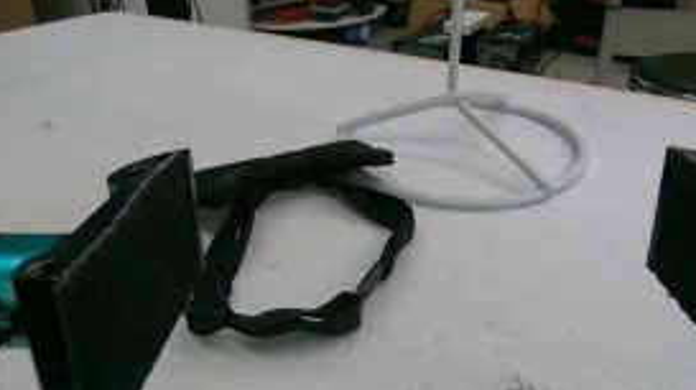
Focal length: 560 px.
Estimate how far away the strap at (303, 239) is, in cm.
22.5
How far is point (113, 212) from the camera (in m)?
0.074
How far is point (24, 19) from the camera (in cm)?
187.5
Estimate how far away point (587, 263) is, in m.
0.216
